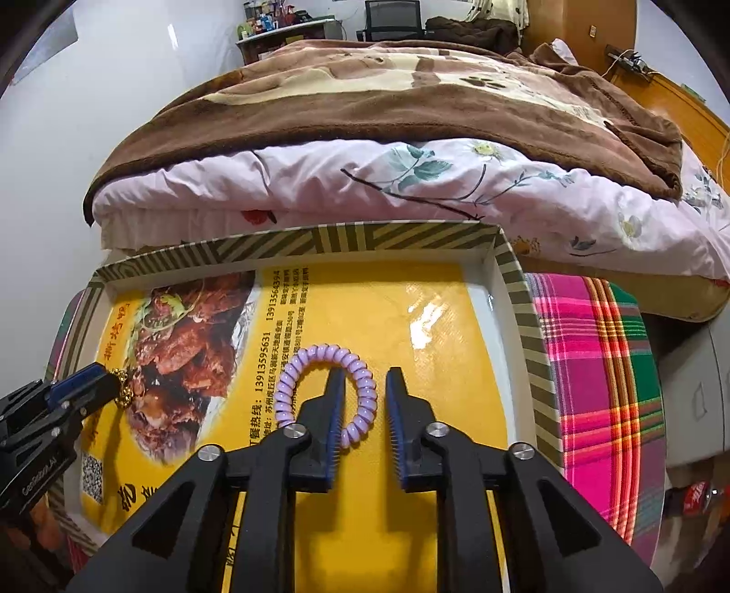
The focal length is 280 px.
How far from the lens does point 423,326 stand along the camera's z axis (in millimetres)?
150

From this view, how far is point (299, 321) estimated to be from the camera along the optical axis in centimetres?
15.7

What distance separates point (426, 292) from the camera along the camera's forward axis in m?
0.161

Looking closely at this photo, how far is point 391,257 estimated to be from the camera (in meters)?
0.165

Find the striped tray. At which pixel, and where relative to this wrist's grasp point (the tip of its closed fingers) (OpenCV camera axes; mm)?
(320, 239), offset (-26, -75, 28)

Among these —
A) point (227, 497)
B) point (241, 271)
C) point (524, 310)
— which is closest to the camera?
point (227, 497)

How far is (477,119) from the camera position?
39.3 centimetres

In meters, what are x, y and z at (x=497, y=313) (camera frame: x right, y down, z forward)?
(0.077, 0.004, 0.147)

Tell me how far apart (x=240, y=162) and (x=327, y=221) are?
0.180 metres

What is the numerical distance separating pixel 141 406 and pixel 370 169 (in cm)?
35.3

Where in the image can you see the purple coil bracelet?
(367, 394)

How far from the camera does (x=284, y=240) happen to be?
0.518 ft

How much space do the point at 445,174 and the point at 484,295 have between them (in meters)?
0.233

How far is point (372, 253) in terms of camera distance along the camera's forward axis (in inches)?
6.45

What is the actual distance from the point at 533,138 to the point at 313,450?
57.5cm

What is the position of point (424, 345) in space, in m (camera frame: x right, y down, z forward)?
(0.032, 0.021, 0.145)

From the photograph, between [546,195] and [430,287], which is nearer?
[430,287]

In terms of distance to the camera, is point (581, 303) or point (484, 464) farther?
point (581, 303)

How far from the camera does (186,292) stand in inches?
7.05
